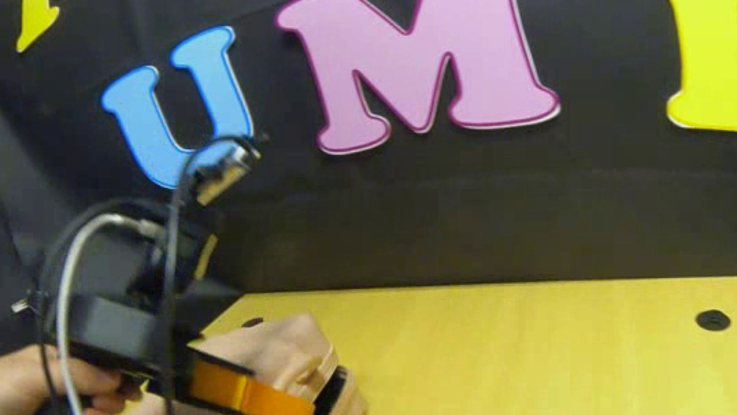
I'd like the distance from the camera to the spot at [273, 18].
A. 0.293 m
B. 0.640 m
B
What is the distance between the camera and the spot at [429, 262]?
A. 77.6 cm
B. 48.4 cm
A
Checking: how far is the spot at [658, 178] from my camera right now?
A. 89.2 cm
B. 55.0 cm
B
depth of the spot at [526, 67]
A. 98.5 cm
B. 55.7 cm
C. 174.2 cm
B
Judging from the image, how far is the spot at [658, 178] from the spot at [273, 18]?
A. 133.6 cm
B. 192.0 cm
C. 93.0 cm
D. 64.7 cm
D
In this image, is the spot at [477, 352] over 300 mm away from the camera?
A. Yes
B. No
A
